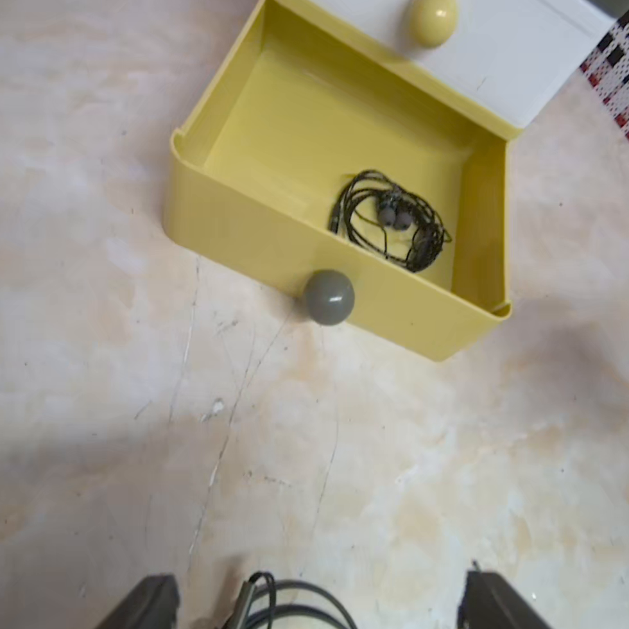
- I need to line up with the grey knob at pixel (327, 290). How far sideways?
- Maybe 0.5cm to the right.
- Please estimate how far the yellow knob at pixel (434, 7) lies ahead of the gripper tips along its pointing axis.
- 23.3cm or so.
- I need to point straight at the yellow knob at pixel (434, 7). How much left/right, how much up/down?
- 6.4cm to the right and 13.9cm up should do it.
